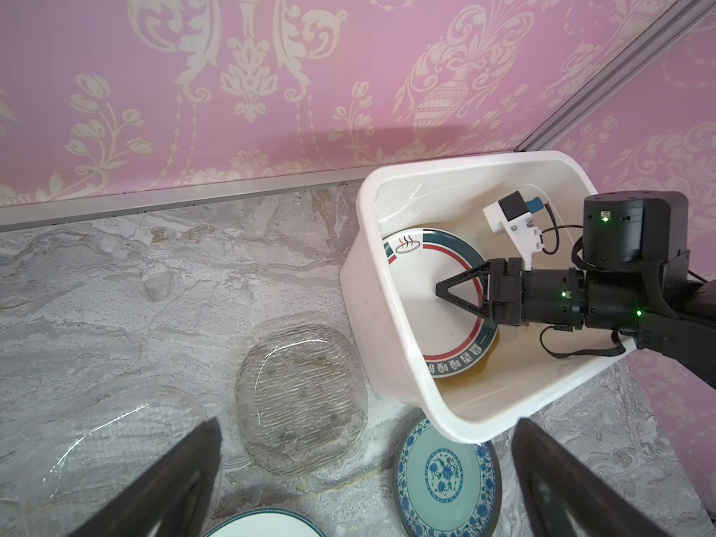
Question: Give me the depth of the white plate at (424, 326).
A: 409 mm
B: 801 mm
Answer: A: 409 mm

Question: What's the camera's distance to the spot at (587, 513)?
A: 63 mm
B: 38 mm
Answer: A: 63 mm

Question: Give the 3D distance separating the white plate at (424, 326) and the spot at (382, 387).
A: 51 mm
B: 26 mm
C: 99 mm
Answer: C: 99 mm

